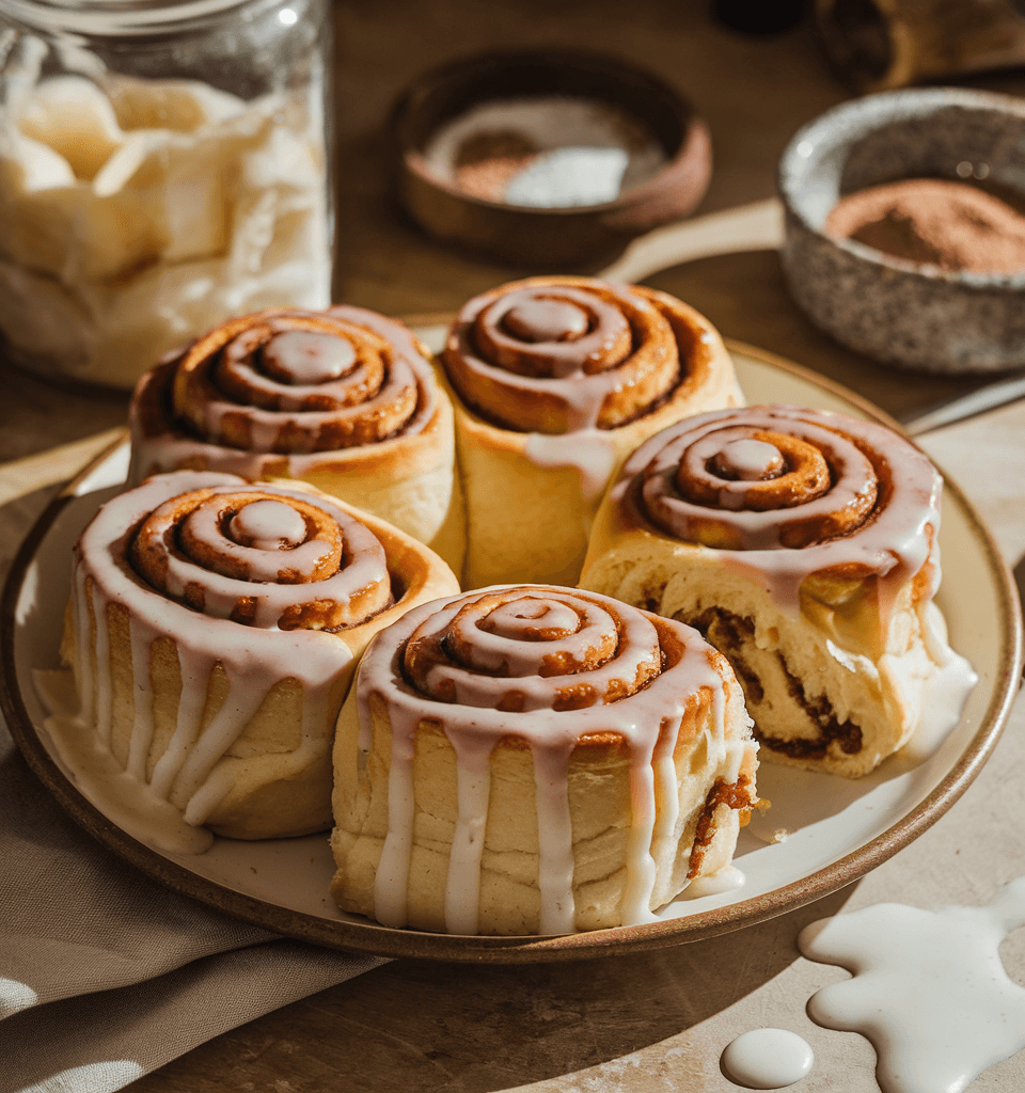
Who's closer to the camera, the dark wooden bowl located at [560, 223] or the cinnamon roll located at [536, 766]?
=> The cinnamon roll
How wide should I open the fingers to get around the cinnamon roll located at [536, 766]?
=> 3.2in
Could you tell me how long the dark wooden bowl located at [560, 223] is in the real world?
=> 4.1in
